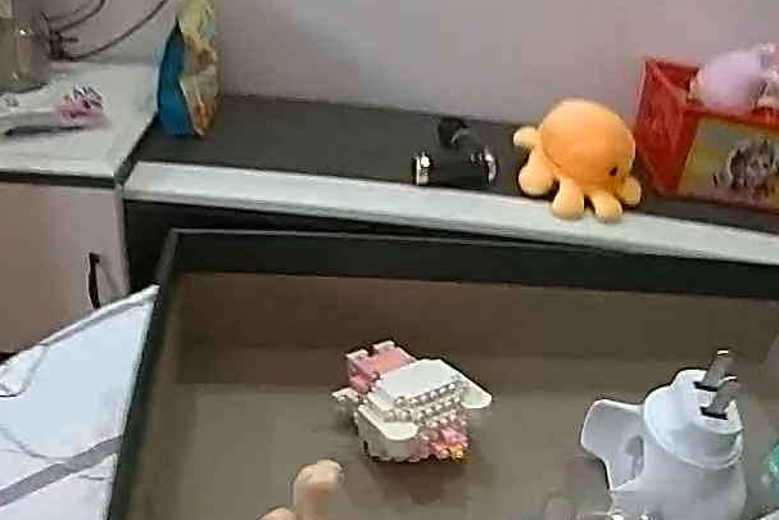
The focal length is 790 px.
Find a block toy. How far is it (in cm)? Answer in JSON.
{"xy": [412, 410], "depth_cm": 26.9}
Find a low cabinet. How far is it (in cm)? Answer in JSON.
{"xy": [508, 198], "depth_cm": 111.2}
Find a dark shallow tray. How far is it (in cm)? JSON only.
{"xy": [123, 506], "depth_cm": 20.3}
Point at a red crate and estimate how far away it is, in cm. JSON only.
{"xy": [746, 140], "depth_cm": 112.4}
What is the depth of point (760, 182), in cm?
116.3
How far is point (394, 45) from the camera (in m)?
1.283
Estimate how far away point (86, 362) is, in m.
0.313
